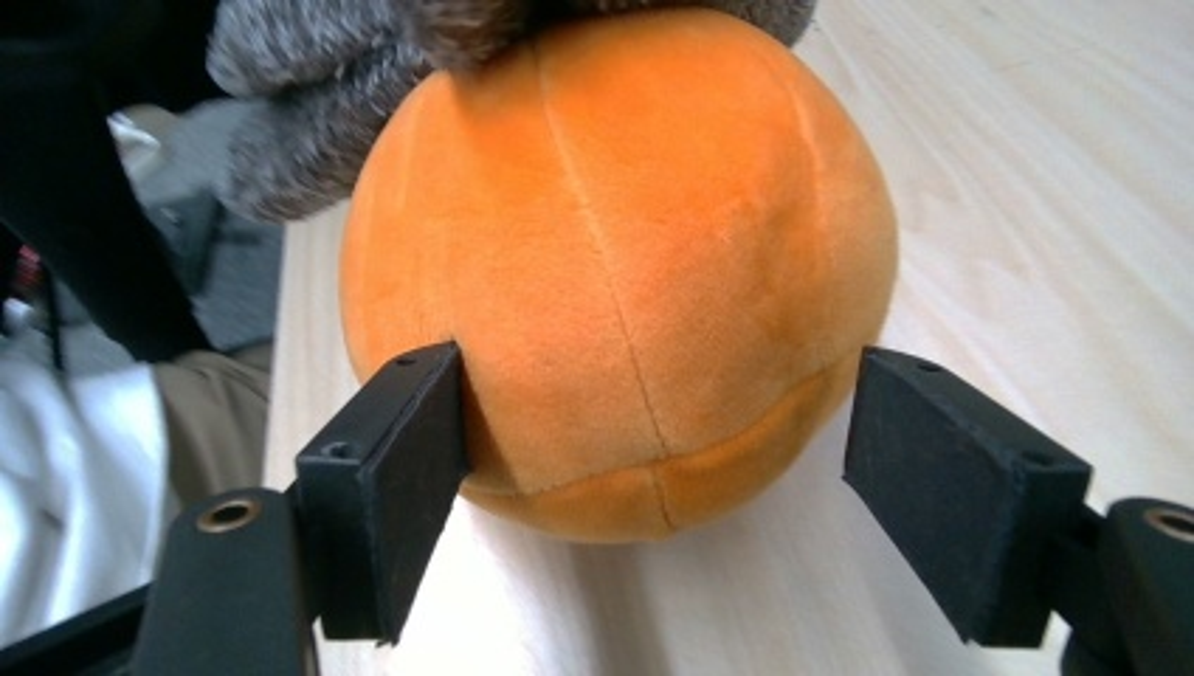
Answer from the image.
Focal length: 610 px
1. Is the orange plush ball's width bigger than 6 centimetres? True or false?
true
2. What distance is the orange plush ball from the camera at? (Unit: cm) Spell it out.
ten centimetres
